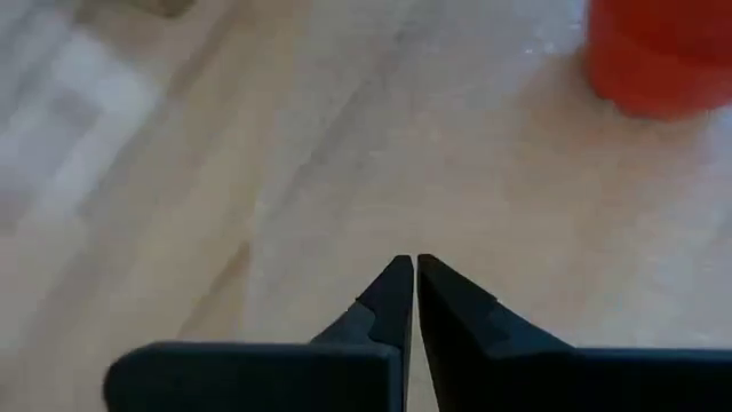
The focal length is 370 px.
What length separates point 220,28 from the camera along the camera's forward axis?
0.240m

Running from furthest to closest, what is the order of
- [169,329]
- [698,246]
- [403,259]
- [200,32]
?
[200,32], [169,329], [698,246], [403,259]

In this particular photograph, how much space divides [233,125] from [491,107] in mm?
143

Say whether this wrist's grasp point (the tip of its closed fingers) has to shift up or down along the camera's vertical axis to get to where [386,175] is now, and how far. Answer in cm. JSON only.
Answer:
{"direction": "up", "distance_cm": 3.6}

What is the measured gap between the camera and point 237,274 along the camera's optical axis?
0.612ft

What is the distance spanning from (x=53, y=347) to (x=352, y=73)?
220 millimetres

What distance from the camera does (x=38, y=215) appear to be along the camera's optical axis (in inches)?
8.94

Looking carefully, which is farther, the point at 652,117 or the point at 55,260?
the point at 55,260

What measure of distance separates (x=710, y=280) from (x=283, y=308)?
0.580 ft

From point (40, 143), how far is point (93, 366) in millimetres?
158

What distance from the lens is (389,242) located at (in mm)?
174

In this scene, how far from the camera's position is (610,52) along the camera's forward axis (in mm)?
145

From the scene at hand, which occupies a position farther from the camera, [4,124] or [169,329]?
[4,124]

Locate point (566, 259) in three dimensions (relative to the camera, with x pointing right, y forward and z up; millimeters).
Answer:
(83, 154, -21)

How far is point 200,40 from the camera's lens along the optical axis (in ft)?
0.790

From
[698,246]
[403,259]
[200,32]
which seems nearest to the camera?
[403,259]

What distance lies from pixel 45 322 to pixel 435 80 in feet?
0.820

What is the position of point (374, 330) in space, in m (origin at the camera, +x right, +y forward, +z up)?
(0.001, 0.062, -0.020)

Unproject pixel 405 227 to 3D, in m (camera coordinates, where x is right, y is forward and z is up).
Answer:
(0.017, 0.175, -0.008)

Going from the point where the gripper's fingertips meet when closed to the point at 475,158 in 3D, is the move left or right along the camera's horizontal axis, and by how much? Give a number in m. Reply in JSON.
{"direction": "right", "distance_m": 0.040}

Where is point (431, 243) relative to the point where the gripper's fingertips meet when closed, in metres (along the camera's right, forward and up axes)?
(0.018, 0.060, 0.004)

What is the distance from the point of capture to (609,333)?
0.469 feet

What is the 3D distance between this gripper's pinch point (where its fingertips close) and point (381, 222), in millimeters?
70

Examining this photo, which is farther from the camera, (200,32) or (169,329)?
(200,32)

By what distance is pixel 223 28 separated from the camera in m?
0.239

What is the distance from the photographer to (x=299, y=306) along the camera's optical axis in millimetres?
175

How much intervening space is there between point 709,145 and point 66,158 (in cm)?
34.8
